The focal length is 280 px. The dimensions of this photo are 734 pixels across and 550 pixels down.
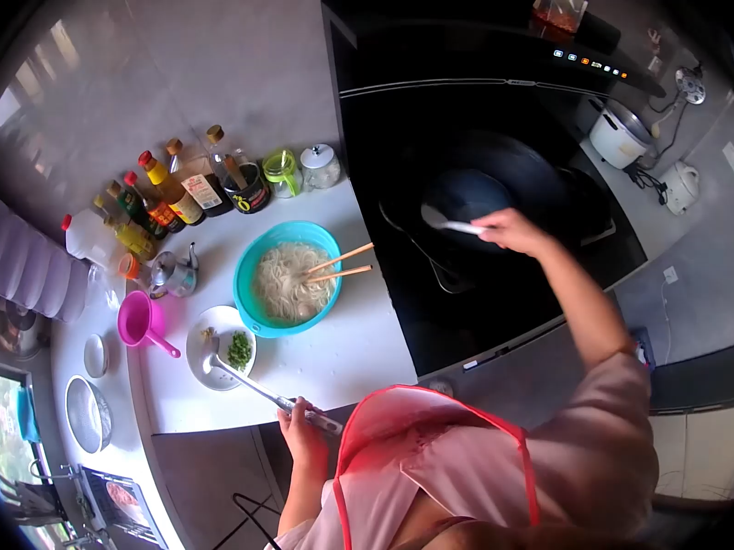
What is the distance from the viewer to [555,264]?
348 mm

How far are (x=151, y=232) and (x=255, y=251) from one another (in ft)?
1.27

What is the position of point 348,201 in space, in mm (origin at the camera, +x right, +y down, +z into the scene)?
(-46, -181, 674)

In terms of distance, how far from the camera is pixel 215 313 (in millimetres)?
565

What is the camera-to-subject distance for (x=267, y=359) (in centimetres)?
55.2

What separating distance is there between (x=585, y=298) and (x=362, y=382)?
421 millimetres

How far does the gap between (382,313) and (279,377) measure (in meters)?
0.25

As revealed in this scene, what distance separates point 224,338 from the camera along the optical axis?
552 millimetres

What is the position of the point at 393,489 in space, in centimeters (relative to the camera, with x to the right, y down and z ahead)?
(2.7, 21.8, 22.4)

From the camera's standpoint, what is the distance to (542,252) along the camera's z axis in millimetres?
369

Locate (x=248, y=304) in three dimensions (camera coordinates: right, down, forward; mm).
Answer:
(-228, 57, 510)

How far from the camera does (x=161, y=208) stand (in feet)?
1.87

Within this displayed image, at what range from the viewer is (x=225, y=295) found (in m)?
0.60

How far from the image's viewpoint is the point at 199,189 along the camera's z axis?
0.56 metres

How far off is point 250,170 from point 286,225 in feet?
0.57

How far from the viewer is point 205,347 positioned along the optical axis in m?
0.52

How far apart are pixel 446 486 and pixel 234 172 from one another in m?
0.64
